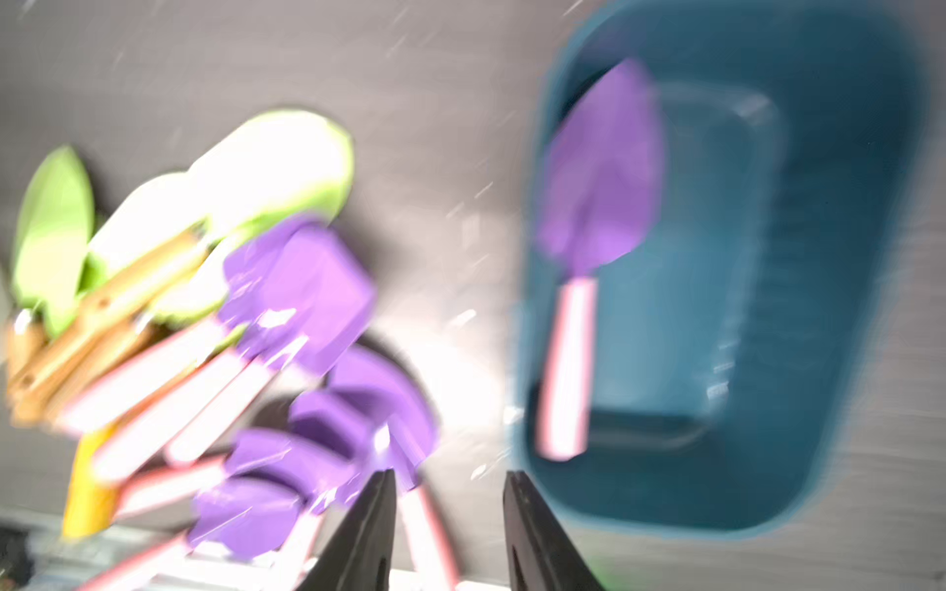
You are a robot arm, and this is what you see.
Which ways, and how much each, should the gripper shift so its fingertips land on the purple-bladed toy shovel seen at [606, 150]? A rough figure will do.
Move the gripper 8 centimeters right, 7 centimeters up and 13 centimeters forward.
